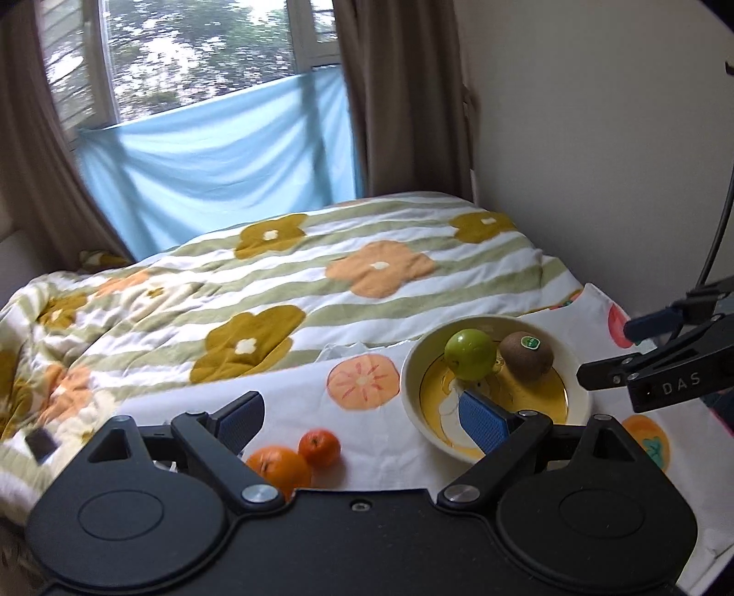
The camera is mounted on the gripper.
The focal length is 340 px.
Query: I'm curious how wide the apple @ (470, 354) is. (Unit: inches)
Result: About 2.1 in, judging by the image.
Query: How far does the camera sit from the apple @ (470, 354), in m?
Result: Estimated at 0.334 m.
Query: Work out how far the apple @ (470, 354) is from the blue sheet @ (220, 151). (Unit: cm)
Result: Estimated: 147.4 cm.
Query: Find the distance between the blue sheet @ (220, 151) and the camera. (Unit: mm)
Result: Approximately 1328 mm.
